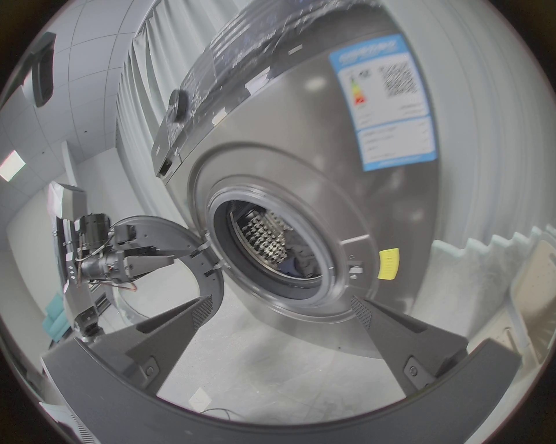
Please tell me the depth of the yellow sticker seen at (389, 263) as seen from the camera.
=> Roughly 15.7 cm from the viewpoint.
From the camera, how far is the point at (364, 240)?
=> Close to 16.6 cm.
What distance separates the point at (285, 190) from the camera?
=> Roughly 19.5 cm from the viewpoint.
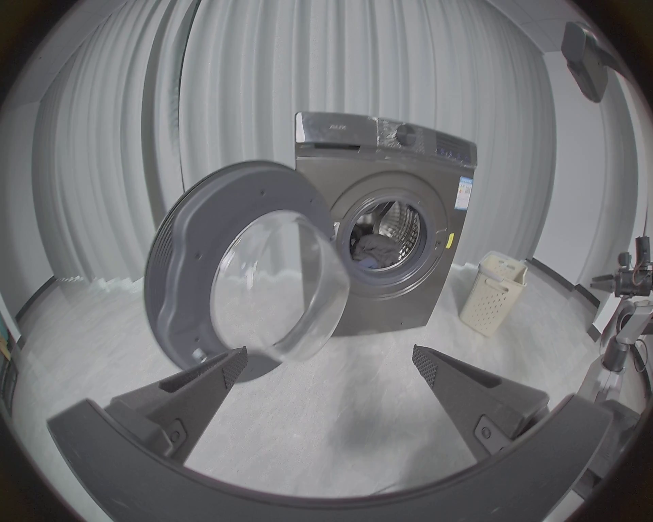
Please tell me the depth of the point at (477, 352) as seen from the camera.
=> Roughly 61.6 cm from the viewpoint.
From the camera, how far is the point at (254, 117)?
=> Close to 71.7 cm.
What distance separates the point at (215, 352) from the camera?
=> Roughly 22.9 cm from the viewpoint.
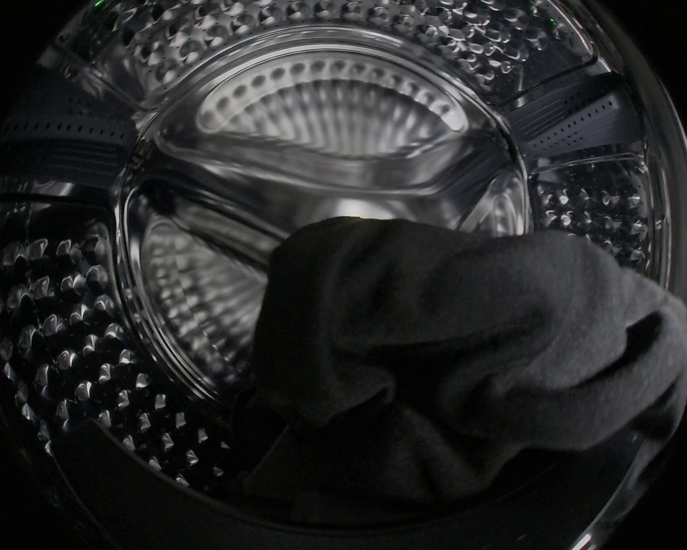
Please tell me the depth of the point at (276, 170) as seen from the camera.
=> Roughly 11.9 cm from the viewpoint.
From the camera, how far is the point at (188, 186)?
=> Close to 11.6 cm.
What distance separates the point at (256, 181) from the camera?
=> Roughly 11.7 cm from the viewpoint.
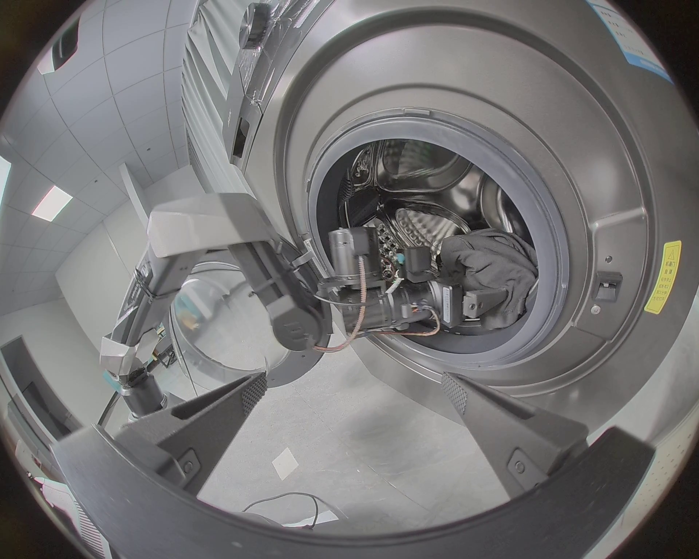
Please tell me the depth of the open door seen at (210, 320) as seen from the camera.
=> Roughly 36.3 cm from the viewpoint.
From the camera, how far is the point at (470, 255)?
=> Close to 23.7 cm.
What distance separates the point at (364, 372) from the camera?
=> Roughly 66.2 cm from the viewpoint.
